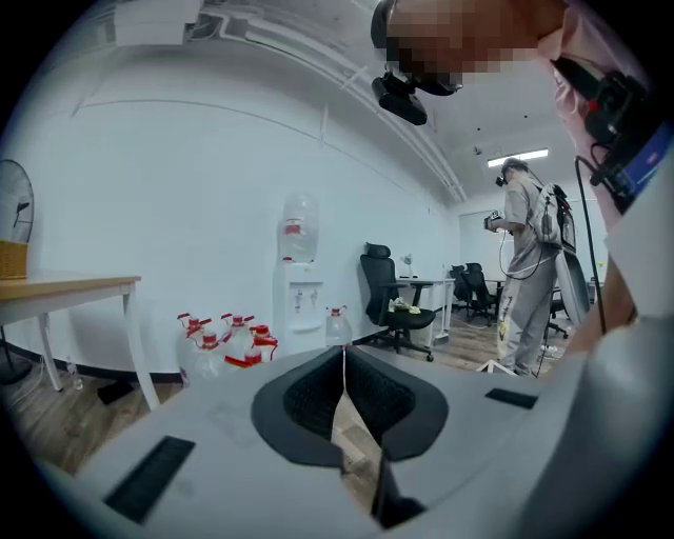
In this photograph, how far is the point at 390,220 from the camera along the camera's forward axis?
200.6 centimetres

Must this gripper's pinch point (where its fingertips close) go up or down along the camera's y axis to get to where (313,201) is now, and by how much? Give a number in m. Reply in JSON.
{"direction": "up", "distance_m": 0.539}

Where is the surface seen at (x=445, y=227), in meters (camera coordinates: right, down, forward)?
(2.592, -1.041, 3.512)

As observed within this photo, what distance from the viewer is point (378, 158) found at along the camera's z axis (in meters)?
1.923

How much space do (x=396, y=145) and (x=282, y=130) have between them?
6.772 ft

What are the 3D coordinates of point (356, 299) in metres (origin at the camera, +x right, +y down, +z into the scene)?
(0.146, 0.316, 1.632)

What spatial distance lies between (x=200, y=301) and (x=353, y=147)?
2130mm

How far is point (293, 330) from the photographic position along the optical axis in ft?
3.025

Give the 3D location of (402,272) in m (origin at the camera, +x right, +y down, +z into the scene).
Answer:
(0.869, 0.041, 2.206)

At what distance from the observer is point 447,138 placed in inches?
97.67

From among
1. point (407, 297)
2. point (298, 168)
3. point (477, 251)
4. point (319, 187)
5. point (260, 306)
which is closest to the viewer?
point (260, 306)

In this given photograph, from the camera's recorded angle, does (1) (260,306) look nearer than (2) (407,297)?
Yes

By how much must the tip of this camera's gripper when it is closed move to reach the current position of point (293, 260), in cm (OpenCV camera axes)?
(-33.5, -11.2, 91.7)

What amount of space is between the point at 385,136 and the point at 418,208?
1357 mm

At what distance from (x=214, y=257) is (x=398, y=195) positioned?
7.736ft

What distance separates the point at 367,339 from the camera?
1.725 m

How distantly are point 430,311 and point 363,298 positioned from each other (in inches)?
27.24

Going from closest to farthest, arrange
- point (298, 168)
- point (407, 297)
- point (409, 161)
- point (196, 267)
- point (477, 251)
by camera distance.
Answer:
point (196, 267), point (298, 168), point (407, 297), point (409, 161), point (477, 251)

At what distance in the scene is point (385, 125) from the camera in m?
2.123

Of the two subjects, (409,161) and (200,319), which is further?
(409,161)

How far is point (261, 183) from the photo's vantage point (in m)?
1.045

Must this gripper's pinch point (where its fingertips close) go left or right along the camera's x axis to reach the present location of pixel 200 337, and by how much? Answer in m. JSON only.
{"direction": "left", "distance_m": 0.636}

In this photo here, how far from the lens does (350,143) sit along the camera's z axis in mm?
1603

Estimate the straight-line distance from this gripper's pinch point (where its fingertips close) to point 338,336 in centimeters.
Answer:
115.0

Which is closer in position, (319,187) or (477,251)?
(319,187)

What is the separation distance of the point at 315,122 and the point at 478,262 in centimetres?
420.4

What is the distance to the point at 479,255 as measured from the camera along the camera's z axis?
3091 mm
